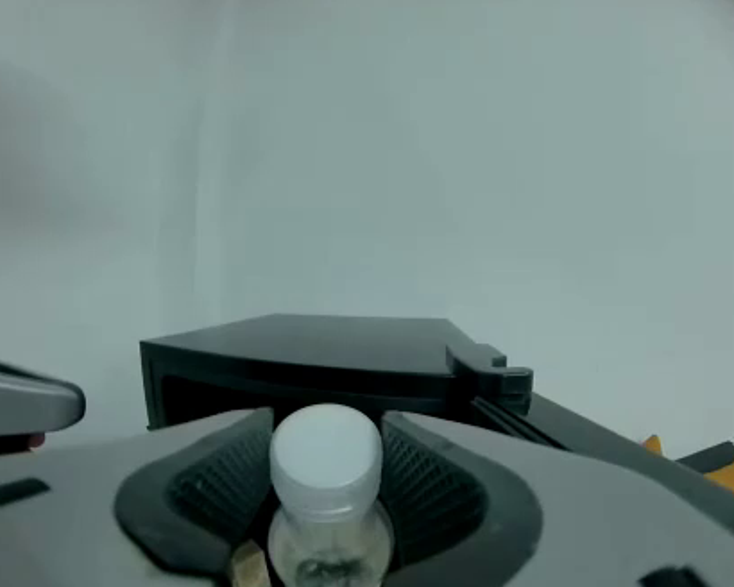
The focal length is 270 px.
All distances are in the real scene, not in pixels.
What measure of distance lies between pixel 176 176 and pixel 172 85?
0.323 metres

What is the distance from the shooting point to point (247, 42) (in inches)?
22.85

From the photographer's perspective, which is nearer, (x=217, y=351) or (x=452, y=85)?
(x=217, y=351)

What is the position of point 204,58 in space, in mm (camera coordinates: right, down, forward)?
(-486, -746, 586)

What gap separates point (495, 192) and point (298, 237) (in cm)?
42.8

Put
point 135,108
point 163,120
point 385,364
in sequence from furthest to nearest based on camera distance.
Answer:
point 163,120, point 135,108, point 385,364

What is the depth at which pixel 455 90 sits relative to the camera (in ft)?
1.675

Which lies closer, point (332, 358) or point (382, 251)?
point (332, 358)

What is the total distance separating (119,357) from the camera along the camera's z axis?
1.564ft

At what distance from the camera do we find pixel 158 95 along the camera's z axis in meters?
0.515

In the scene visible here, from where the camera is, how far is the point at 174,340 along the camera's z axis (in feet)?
0.868

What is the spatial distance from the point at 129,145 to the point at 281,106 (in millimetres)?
404

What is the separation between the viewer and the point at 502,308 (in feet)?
1.716

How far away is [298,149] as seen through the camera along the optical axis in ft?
1.879

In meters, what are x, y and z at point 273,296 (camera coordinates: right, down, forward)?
(-0.217, 0.007, 0.600)

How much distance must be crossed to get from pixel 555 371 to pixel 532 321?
122mm

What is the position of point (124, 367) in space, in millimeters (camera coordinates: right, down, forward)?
(-575, 187, 489)

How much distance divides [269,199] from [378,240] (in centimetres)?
27.8

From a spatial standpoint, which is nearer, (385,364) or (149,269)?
(385,364)

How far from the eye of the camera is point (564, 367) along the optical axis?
1.663ft

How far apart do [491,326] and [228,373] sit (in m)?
0.482

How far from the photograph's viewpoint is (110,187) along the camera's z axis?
433mm

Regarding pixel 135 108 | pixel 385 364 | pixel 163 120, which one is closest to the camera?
pixel 385 364
